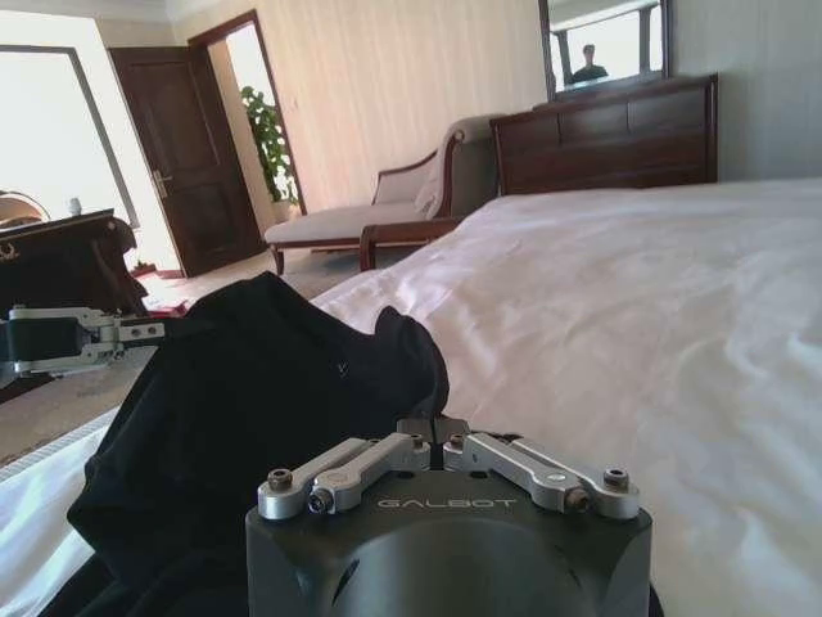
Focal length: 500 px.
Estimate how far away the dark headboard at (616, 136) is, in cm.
255.0
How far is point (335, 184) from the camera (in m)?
4.346
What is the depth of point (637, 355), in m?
0.518
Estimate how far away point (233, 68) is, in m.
4.614
